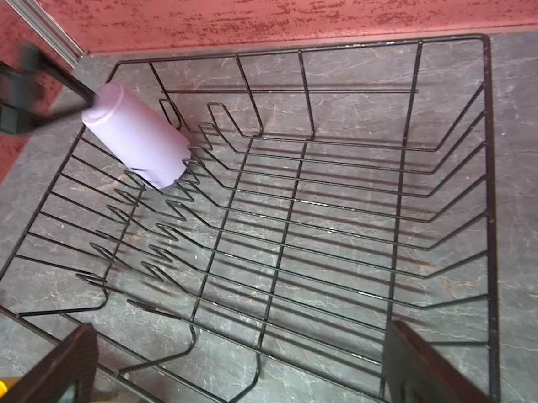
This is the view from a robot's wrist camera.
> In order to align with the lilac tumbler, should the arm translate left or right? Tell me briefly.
Left!
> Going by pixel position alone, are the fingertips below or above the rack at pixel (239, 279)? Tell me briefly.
In the picture, the fingertips are below the rack at pixel (239, 279).
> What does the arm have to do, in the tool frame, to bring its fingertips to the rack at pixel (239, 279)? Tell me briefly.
Go 0.2cm right, 18.5cm down and 20.9cm forward.
